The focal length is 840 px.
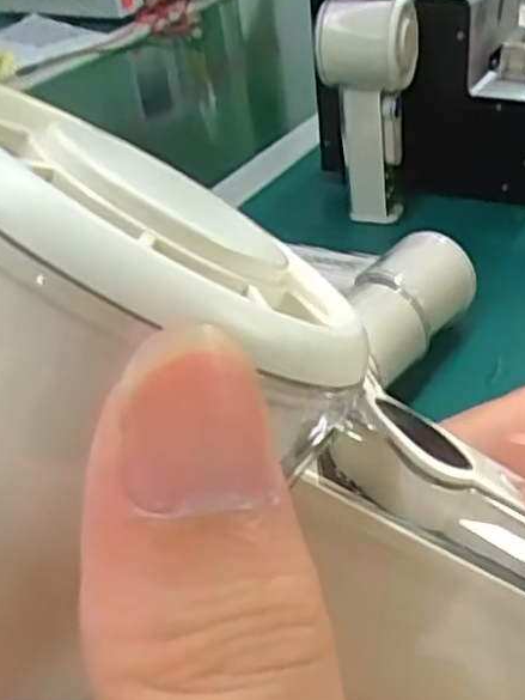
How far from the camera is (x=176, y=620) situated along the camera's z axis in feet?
0.220

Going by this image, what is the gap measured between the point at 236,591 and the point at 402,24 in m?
0.566

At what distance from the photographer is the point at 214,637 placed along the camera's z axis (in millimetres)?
67

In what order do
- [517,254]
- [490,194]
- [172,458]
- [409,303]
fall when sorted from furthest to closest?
1. [490,194]
2. [517,254]
3. [409,303]
4. [172,458]

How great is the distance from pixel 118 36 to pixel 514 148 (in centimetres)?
76.0

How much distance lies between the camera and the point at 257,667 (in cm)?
6.6

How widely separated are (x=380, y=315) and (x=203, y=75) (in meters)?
1.003

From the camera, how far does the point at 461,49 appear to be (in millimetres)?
618

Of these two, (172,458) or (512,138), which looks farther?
(512,138)

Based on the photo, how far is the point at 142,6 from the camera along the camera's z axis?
4.245ft

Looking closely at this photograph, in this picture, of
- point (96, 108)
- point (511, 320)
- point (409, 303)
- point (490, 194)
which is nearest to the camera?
point (409, 303)

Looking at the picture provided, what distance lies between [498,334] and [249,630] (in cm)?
46.4

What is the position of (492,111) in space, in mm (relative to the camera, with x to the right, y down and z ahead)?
(168, -172, 622)

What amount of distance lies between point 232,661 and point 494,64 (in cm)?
67.4

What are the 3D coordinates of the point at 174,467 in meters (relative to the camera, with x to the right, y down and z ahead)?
(-0.007, 0.010, 0.069)

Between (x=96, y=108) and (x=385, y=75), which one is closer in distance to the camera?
(x=385, y=75)

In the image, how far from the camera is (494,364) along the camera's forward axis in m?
0.482

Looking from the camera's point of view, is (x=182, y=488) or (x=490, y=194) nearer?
(x=182, y=488)

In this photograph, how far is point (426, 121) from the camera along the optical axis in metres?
0.628

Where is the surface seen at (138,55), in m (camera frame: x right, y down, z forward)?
(-0.171, -0.407, 1.251)

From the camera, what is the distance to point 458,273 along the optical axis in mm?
485

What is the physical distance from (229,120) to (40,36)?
36.0 centimetres

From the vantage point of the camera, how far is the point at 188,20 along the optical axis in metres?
1.284
